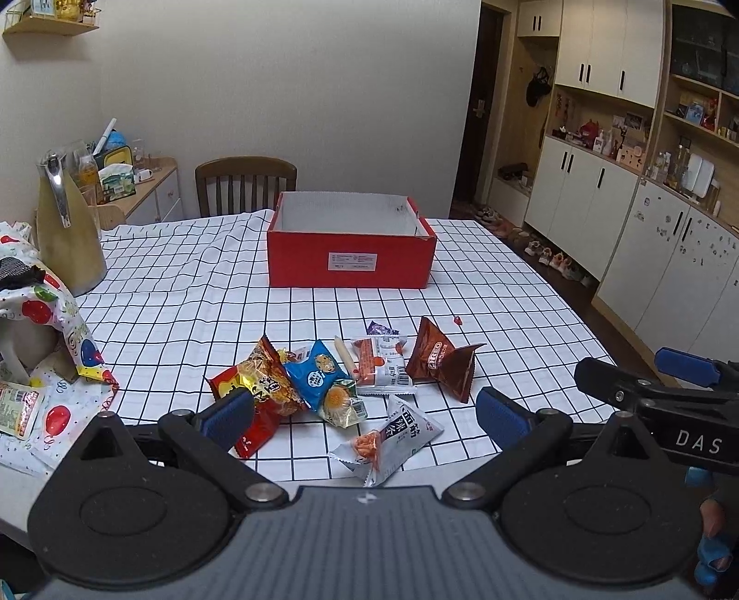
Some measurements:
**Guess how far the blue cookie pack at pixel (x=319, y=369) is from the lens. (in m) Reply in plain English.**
The z-distance from the camera to the blue cookie pack at pixel (x=319, y=369) is 0.387 m.

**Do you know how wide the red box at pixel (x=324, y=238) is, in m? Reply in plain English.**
The red box at pixel (x=324, y=238) measures 0.271 m across.

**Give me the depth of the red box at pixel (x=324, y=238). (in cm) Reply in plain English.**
From where the picture was taken, the red box at pixel (x=324, y=238) is about 52.6 cm away.

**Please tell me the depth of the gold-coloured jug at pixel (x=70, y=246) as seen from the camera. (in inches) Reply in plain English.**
The gold-coloured jug at pixel (x=70, y=246) appears at a camera distance of 17.9 in.

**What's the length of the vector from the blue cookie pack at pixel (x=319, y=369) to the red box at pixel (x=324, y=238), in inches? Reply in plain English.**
The blue cookie pack at pixel (x=319, y=369) and the red box at pixel (x=324, y=238) are 8.9 in apart.

